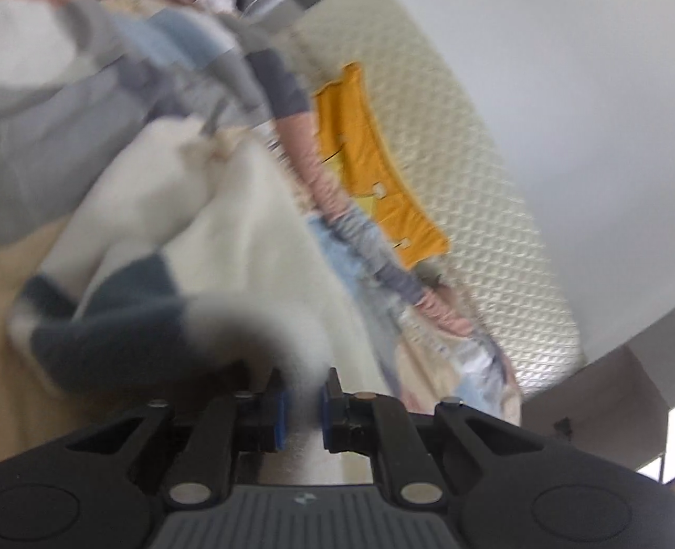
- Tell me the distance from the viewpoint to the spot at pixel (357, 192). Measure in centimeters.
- 108.6 centimeters.
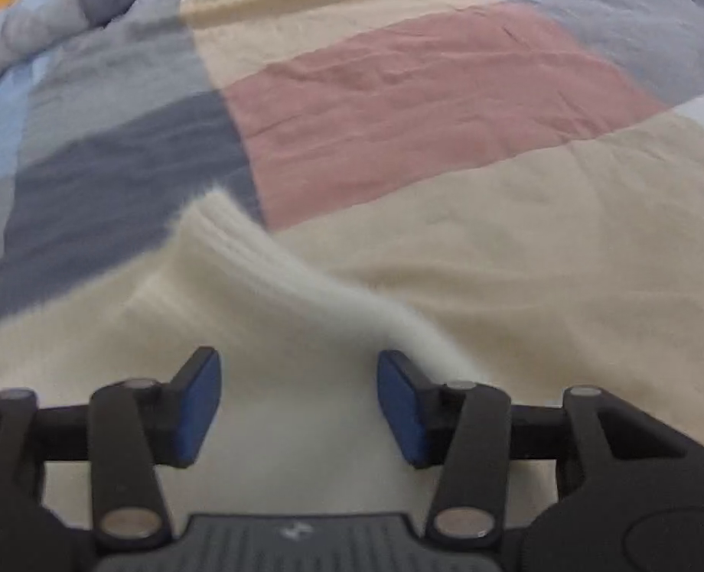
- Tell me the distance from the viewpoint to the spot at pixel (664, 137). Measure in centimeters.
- 28.3 centimeters.
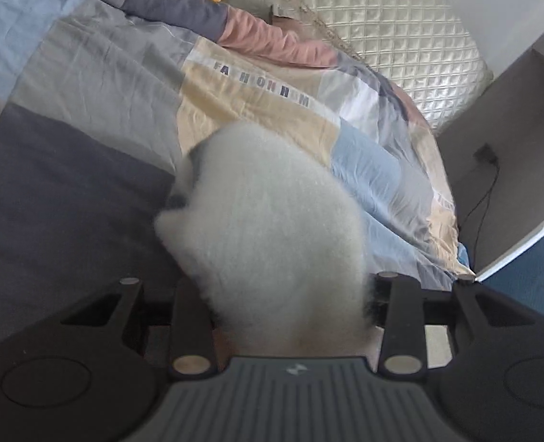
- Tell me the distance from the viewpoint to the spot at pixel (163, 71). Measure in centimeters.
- 37.4 centimeters.
